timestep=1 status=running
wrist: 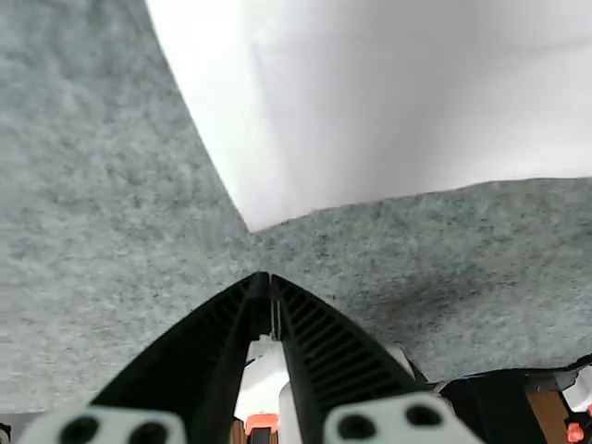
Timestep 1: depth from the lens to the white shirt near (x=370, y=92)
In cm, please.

12 cm

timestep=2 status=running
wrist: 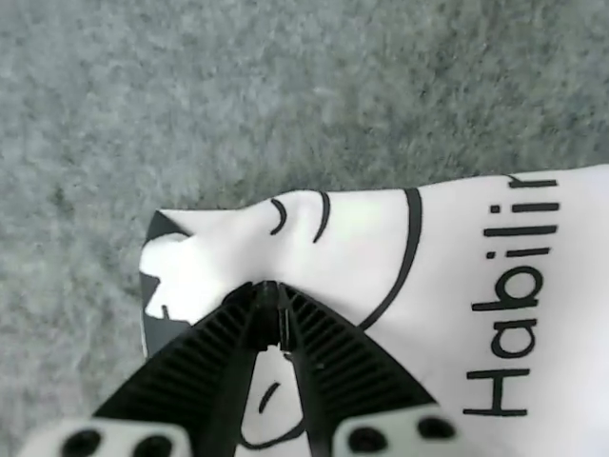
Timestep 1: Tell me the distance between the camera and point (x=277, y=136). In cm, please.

12 cm

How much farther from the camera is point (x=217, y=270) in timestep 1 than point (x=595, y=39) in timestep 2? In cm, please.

6 cm

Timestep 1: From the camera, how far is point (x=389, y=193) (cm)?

15 cm

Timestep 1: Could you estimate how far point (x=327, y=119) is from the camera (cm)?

12 cm

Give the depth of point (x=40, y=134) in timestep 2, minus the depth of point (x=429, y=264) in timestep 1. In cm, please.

-7 cm

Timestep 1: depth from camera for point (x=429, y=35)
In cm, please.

11 cm

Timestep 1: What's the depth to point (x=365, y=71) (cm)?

11 cm

